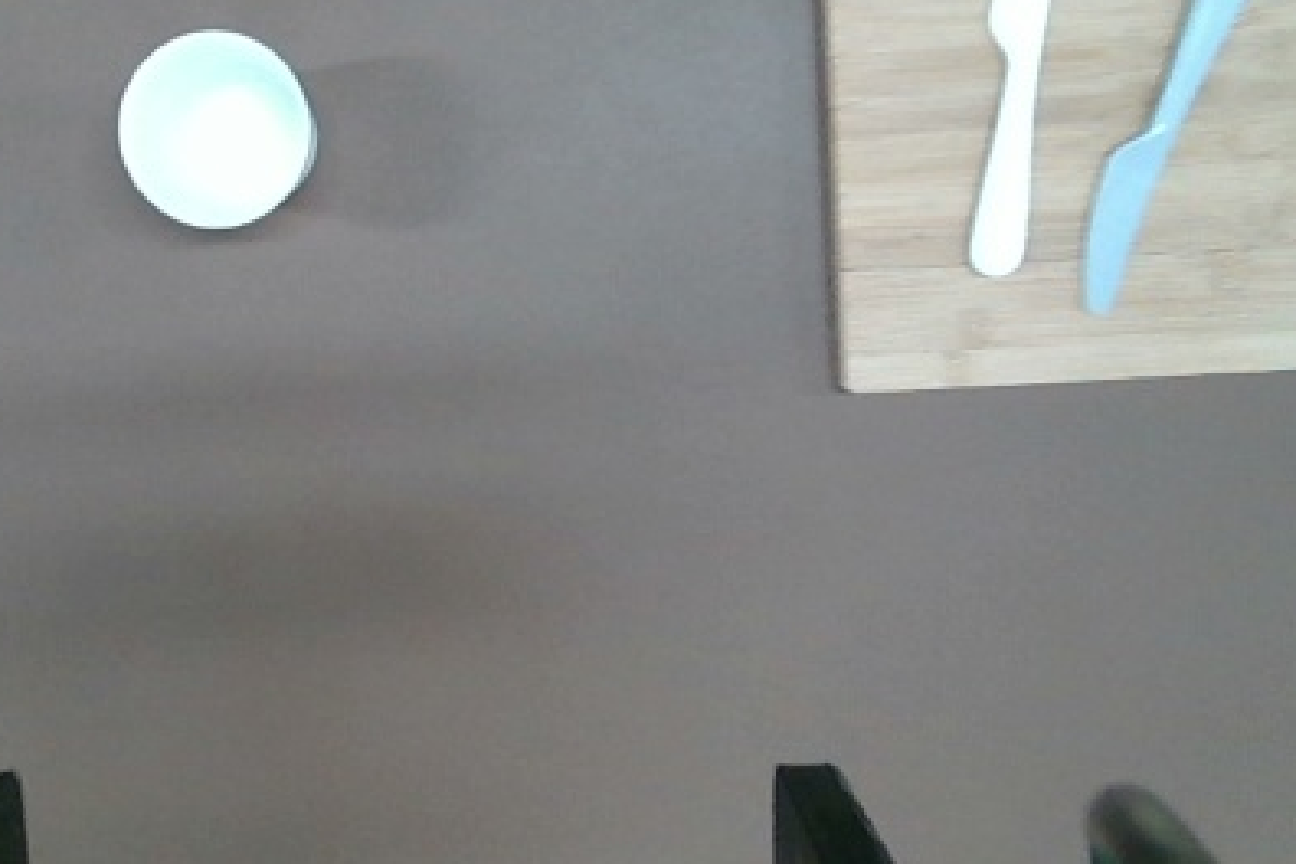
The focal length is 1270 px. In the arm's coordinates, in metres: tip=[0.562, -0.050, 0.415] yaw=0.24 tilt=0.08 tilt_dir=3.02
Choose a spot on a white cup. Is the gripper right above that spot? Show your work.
White cup: pixel (217, 122)
Going straight down, the gripper lands at: (522, 377)
Error right in the picture ≈ -0.121 m
Error up in the picture ≈ 0.113 m
Picture right, in the arm's axes = (cos(yaw), sin(yaw)) = (cos(0.24), sin(0.24)) = (0.971, 0.238)
Picture up, in the arm's axes = (-sin(yaw), cos(yaw)) = (-0.238, 0.971)
Move = error right × picture right + error up × picture up = -0.121 × (0.971, 0.238) + 0.113 × (-0.238, 0.971) = (-0.144, 0.081) m
Target = tip + move = (0.562, -0.050) + (-0.144, 0.081) = (0.418, 0.031) m
Length of the move = √((-0.144)² + 0.081²) = 0.165 m
Lined up (within 0.02 m)? 0.165 ≥ 0.02, so no
